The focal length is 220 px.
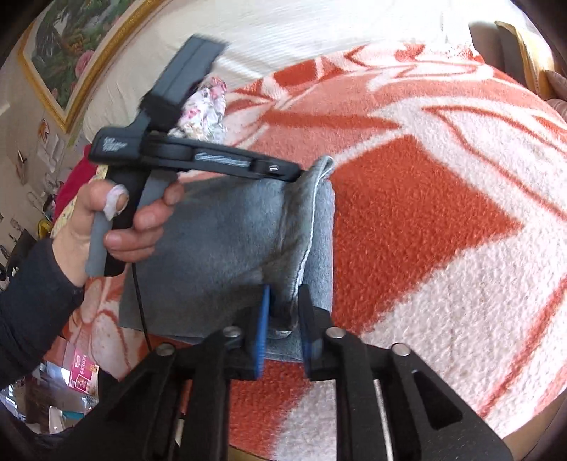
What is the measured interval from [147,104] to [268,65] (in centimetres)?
51.7

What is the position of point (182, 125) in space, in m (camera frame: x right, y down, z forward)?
(-0.256, -0.280, 0.474)

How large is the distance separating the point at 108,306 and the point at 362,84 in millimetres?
701

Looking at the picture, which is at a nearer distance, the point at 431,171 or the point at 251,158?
the point at 251,158

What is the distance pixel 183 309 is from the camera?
0.594 ft

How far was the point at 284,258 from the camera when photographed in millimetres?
148

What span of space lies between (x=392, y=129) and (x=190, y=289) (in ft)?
0.97

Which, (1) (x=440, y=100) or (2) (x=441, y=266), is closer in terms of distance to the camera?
(2) (x=441, y=266)

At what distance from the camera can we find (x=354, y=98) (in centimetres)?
30.8

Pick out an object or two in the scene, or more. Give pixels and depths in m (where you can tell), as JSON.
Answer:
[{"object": "grey pants", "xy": [227, 248], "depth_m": 0.180}, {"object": "floral cloth", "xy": [206, 110], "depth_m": 0.501}, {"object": "dark sleeve", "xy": [32, 301]}]

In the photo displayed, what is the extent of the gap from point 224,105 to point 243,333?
612 millimetres

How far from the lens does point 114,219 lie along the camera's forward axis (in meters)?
0.14

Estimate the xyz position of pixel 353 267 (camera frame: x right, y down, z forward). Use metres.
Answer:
(0.057, 0.026, 0.165)

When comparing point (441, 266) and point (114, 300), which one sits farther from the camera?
point (114, 300)

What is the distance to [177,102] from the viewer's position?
0.364 ft

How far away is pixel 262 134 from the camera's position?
0.40m

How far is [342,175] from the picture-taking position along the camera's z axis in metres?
0.23

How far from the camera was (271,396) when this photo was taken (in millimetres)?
136
